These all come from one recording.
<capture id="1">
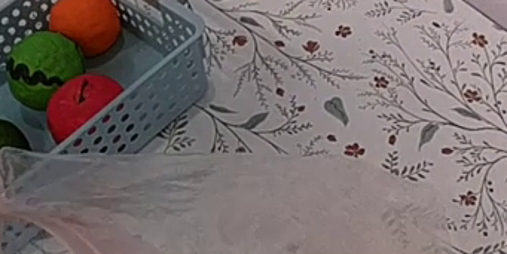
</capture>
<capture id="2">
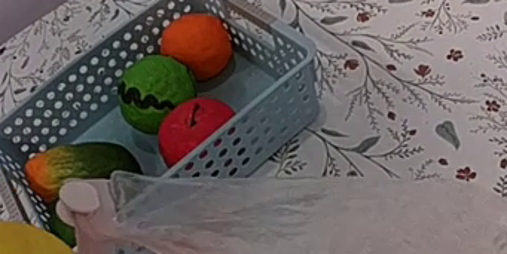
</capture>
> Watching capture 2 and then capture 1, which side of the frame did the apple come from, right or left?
right
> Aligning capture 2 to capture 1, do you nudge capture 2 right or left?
left
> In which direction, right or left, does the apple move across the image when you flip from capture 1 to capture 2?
right
